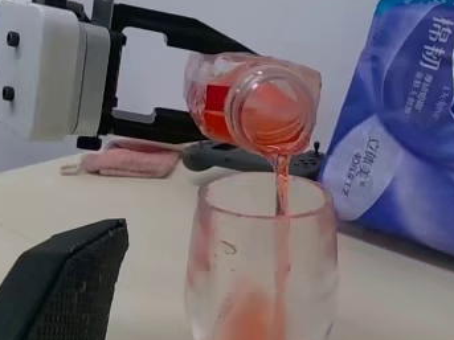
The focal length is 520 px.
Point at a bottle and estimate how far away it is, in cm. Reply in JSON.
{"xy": [273, 119], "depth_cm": 23.1}
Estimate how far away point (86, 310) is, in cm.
8.0
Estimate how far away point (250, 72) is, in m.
0.229
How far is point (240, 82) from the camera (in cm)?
22.8
